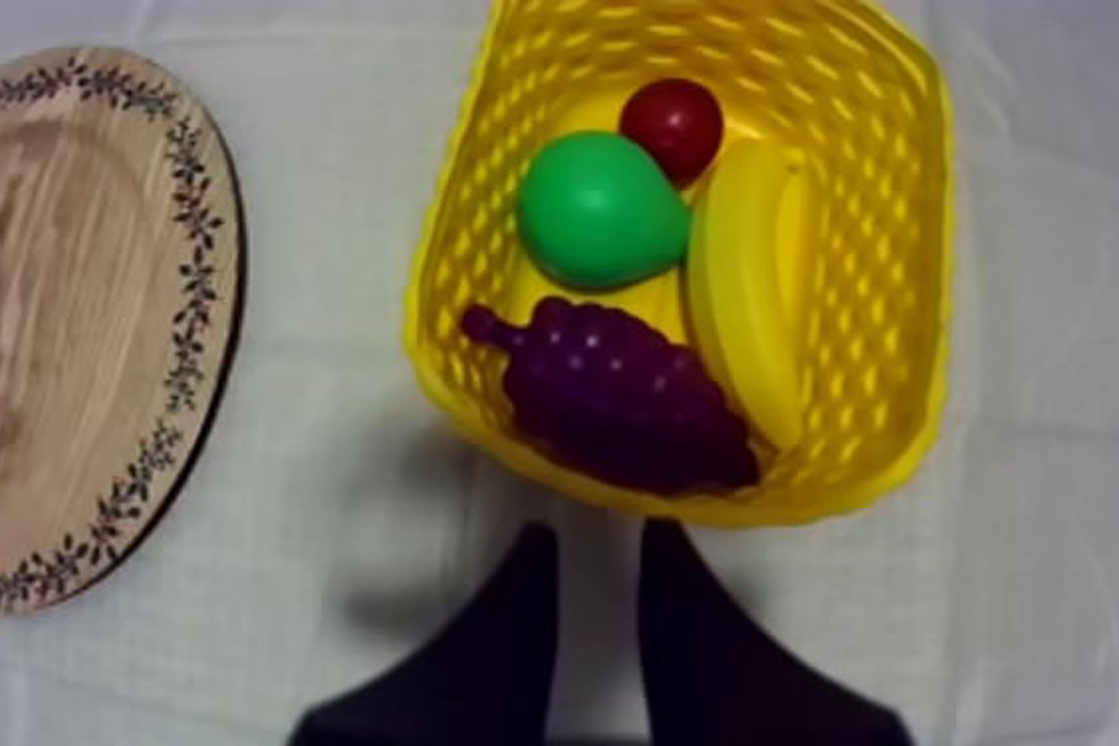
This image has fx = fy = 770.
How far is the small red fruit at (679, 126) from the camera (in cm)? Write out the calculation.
Real span ≈ 4.2 cm
Opposite edges: (641, 90), (712, 156)
Apparent span = √((712 − 641)² + (156 − 90)²) = 97 px
Distance = focal length × real span / apparent span = 770 × 4.2 / 97 = 33.3 cm
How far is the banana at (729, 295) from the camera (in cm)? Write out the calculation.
Real span ≈ 3.6 cm
Opposite edges: (689, 298), (778, 293)
Apparent span = √((778 − 689)² + (298 − 293)²) = 89 px
Distance = focal length × real span / apparent span = 770 × 3.6 / 89 = 31.1 cm
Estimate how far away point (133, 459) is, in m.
0.285
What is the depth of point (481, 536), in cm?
31.1
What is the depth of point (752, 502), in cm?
23.8
